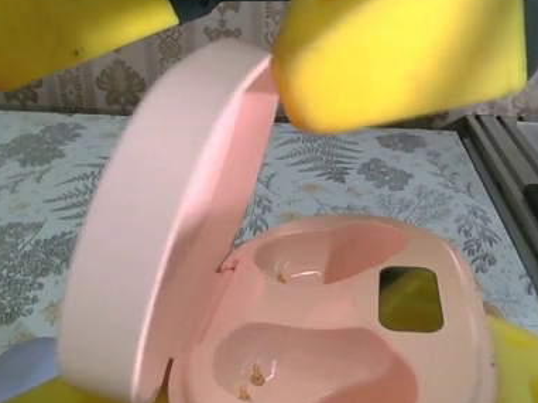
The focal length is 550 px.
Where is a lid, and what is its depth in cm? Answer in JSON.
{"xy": [157, 249], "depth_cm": 5.5}
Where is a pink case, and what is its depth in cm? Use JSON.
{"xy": [339, 376], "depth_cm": 6.0}
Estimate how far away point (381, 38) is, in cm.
7.1
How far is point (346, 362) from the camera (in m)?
0.060
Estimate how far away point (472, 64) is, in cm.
7.8
